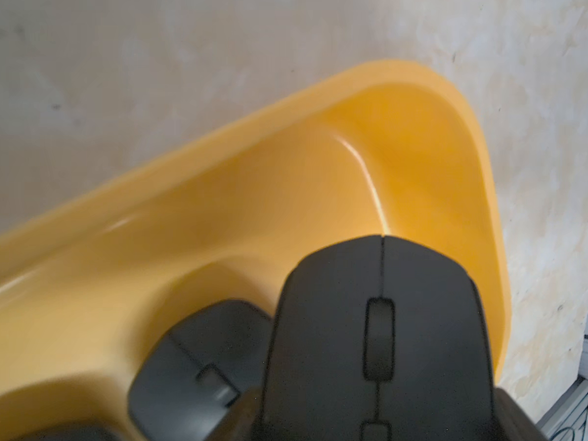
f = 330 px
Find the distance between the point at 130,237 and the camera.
about 122 mm

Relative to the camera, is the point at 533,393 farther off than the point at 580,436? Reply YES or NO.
NO

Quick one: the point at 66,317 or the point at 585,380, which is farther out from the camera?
the point at 585,380

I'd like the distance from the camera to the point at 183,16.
about 116 mm

